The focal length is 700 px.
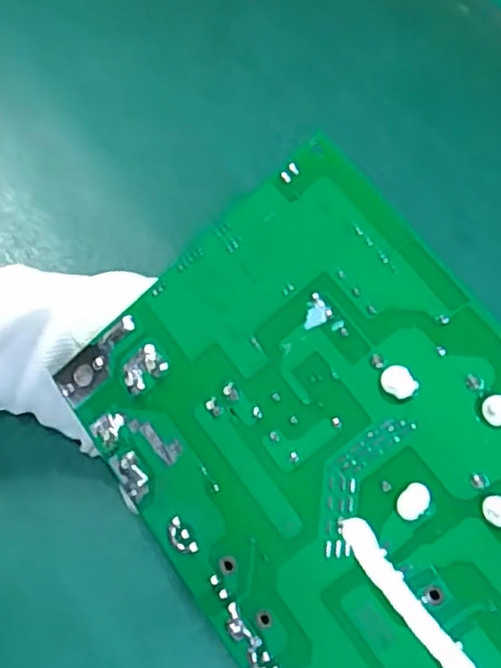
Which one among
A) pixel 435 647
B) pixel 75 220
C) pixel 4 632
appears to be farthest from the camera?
pixel 75 220

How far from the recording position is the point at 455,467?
0.735 feet

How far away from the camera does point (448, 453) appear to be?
22.5cm

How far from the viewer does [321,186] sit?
0.25m

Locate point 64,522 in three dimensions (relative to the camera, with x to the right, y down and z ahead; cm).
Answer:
(-8.4, 8.5, 31.3)

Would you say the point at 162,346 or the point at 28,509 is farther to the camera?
the point at 28,509

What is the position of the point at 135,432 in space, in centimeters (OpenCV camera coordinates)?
(-4.3, 3.6, 25.7)

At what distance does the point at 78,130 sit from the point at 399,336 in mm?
248

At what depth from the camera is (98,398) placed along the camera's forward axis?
0.862 ft

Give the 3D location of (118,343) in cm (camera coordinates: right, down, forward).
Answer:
(-5.0, 0.3, 26.4)

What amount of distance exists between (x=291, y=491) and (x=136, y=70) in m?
0.28

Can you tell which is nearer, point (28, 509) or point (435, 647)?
point (435, 647)

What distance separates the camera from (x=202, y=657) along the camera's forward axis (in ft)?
0.98

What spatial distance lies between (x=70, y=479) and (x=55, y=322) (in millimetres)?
82

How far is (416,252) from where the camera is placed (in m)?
0.24

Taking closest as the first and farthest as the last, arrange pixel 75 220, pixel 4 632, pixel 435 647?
pixel 435 647 → pixel 4 632 → pixel 75 220

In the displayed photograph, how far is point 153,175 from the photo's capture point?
389 millimetres

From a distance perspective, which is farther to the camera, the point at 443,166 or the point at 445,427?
the point at 443,166

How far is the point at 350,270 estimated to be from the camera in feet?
0.79

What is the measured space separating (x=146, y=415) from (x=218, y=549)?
0.05 m

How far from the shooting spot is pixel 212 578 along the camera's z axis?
0.796 feet

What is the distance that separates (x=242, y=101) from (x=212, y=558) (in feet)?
0.88

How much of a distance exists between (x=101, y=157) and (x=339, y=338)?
0.21 metres
